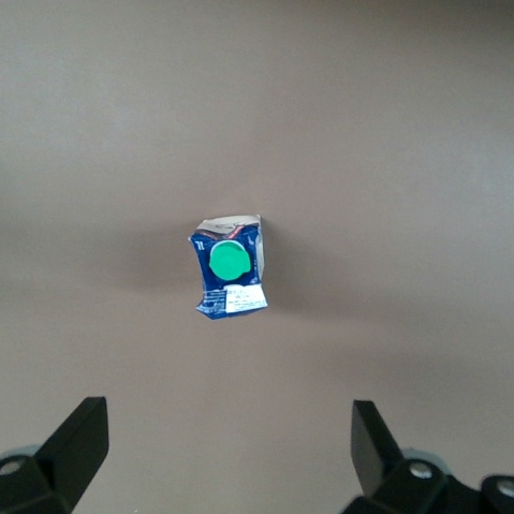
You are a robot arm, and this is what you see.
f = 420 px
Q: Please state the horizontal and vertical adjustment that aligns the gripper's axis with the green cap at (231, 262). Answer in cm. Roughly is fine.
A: left 1 cm / up 3 cm
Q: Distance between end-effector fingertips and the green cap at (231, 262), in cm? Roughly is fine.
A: around 20 cm
